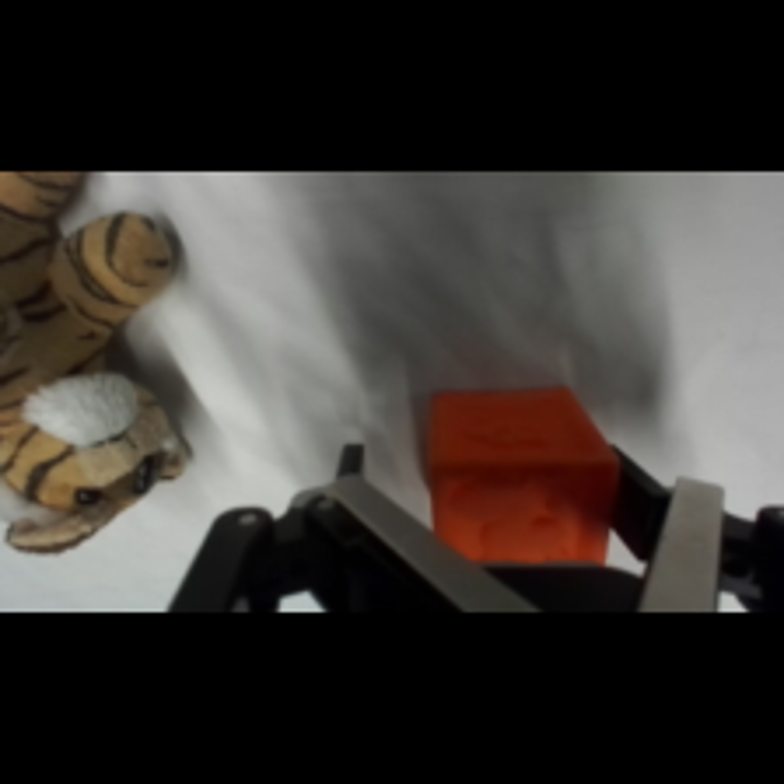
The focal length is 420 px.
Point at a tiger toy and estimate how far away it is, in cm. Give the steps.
Location: (78, 442)
Opposite edges: (94, 222), (94, 533)
Apparent size = 533 - 222 = 311 px
Physical size ~ 10.3 cm
Depth = focal length * physical size / apparent size = 420 * 10.3 / 311 = 13.9 cm
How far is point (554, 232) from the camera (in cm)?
14.2
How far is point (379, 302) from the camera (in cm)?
15.7
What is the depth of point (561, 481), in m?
0.122
